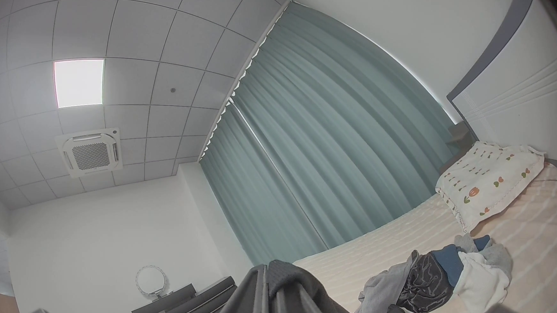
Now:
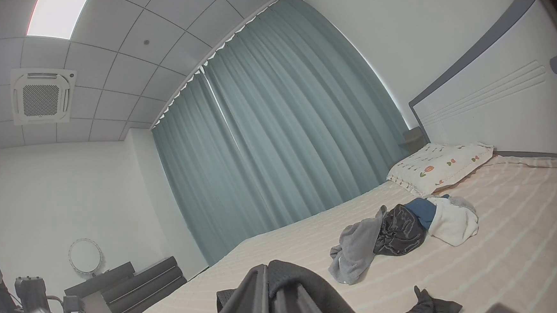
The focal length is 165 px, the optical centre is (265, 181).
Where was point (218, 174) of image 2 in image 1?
[265, 198]
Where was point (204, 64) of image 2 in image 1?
[232, 95]
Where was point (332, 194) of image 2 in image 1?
[380, 208]
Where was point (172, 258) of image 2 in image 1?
[230, 278]
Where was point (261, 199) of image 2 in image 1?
[308, 219]
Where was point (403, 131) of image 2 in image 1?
[449, 127]
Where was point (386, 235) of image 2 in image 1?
[409, 290]
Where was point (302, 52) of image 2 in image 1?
[320, 61]
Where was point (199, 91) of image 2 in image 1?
[233, 121]
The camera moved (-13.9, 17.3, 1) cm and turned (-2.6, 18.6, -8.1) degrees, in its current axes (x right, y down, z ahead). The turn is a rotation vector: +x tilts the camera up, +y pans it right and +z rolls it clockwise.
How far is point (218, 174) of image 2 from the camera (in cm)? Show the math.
Match in image 1: (265, 198)
Lens distortion: small
Without the rotation = (265, 198) rotated by (2.6, -18.6, 8.1) degrees = (208, 187)
Disparity in y = 187 - 174 = 13 px
Pixels from centre = 187 - 181 = 6 px
Depth = (focal length * move down - pixels from centre * move ahead) / disparity = (165 * 17.3 - 6 * 1) / 13 = (2854.5 - 6) / 13 = 2848.5 / 13 = 219.1 cm
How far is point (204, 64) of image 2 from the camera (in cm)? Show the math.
Match in image 1: (232, 95)
Lens distortion: too large to triangulate
Depth by eye: about 205.3 cm
